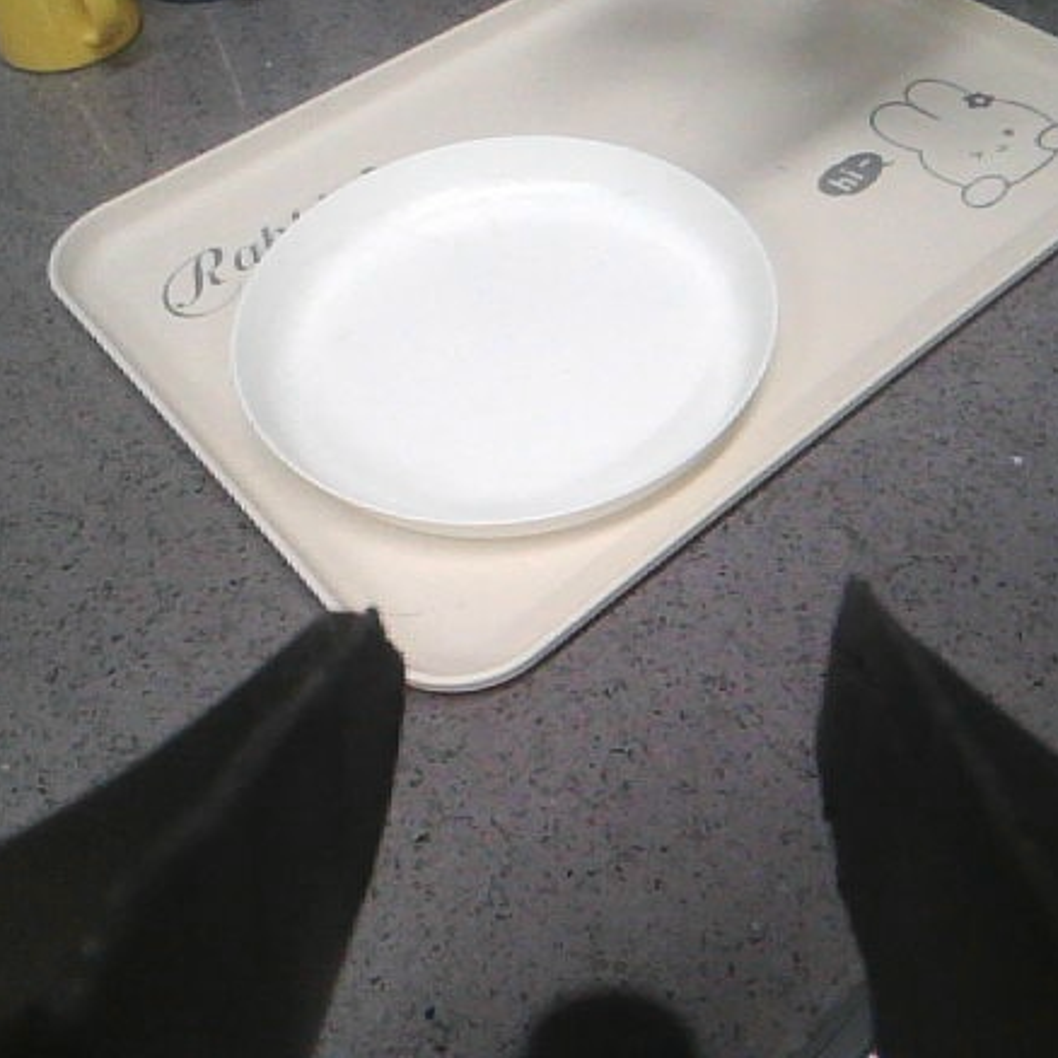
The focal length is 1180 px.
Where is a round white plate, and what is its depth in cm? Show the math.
Pixel: (503, 332)
Edge pixels: (236, 360), (777, 311)
Apparent size = sqrt((777 - 236)^2 + (360 - 311)^2) = 543 px
True size ≈ 18.1 cm
Distance from the camera = focal length * true size / apparent size = 1180 * 18.1 / 543 = 39.3 cm
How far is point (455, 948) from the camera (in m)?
0.290
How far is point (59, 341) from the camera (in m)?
0.434
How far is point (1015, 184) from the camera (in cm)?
45.4
